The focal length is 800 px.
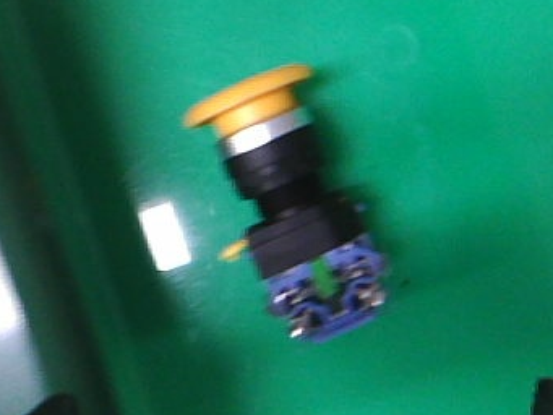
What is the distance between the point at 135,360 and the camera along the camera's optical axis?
9.97 inches

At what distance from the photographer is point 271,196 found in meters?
0.226

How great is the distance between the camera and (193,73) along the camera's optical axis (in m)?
0.255

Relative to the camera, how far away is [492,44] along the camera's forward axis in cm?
25.5

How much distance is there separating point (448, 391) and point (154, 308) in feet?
0.320

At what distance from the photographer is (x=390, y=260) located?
254mm

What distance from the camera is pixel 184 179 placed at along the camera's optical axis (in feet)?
0.835

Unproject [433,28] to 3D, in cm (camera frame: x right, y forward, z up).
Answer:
(5.0, 25.5, 5.7)

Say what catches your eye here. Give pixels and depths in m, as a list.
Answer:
- button (282,221): 0.225 m

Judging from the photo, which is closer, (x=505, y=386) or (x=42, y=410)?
(x=42, y=410)

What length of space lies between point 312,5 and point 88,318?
0.122m

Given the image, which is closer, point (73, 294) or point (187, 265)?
point (73, 294)

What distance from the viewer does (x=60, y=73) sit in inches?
10.00

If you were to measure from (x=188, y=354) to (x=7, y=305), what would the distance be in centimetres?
7.8

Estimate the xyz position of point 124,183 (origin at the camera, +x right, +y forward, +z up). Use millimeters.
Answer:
(-48, 254, 7)

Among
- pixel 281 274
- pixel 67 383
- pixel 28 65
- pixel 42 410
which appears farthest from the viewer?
pixel 28 65

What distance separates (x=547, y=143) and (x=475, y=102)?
1.04 inches

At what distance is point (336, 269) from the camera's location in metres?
0.227
